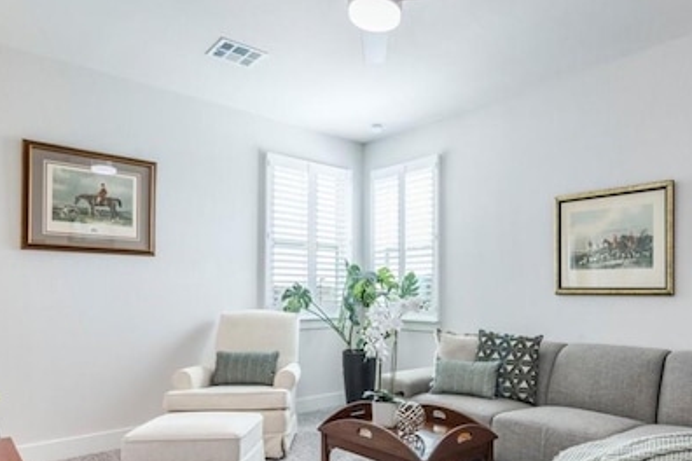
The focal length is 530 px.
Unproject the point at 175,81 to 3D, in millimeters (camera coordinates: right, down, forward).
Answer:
(-1263, -1117, 4459)

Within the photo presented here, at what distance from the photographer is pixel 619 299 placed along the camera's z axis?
342 cm

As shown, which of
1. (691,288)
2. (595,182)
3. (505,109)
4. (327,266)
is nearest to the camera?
(691,288)

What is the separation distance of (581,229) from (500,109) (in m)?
1.28

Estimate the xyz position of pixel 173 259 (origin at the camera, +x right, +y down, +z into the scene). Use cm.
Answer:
(-137, 26, 458)

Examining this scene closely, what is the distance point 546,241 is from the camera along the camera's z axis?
395cm

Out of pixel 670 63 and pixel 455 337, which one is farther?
pixel 455 337

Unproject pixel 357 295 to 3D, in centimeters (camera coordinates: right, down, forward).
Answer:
(12, 61, 483)

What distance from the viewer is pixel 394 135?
543cm

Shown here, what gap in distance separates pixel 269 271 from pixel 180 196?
3.24 ft

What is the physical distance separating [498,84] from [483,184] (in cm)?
82

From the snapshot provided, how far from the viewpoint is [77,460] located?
386 centimetres

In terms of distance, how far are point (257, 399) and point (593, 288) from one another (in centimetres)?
248

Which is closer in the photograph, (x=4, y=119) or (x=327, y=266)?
(x=4, y=119)

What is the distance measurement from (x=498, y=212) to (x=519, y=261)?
466 millimetres

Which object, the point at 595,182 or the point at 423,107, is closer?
the point at 595,182

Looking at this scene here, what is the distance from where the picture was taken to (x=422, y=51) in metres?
3.62

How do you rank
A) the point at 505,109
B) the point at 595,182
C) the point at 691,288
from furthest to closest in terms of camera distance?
the point at 505,109, the point at 595,182, the point at 691,288

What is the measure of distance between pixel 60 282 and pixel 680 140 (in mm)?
4334

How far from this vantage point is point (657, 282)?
126 inches

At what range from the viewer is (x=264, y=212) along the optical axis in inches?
199

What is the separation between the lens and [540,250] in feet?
13.0

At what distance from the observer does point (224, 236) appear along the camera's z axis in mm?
4859
